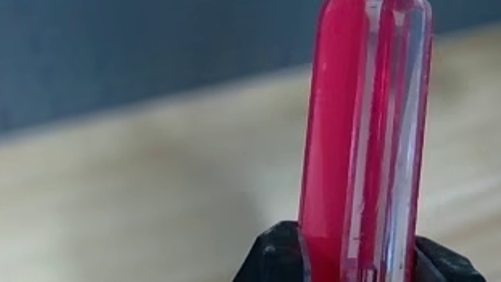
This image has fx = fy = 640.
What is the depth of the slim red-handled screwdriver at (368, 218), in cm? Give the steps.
Actual span: about 2.0 cm
Edges: (300, 212), (414, 223)
Span in pixels = sqrt((414 - 300)^2 + (223 - 212)^2) = 115 px
Depth = focal length * actual span / span in pixels = 640 * 2.0 / 115 = 11.1 cm
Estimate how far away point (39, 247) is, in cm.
31.0
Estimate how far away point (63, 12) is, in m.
0.26
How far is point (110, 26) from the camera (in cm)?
27.9
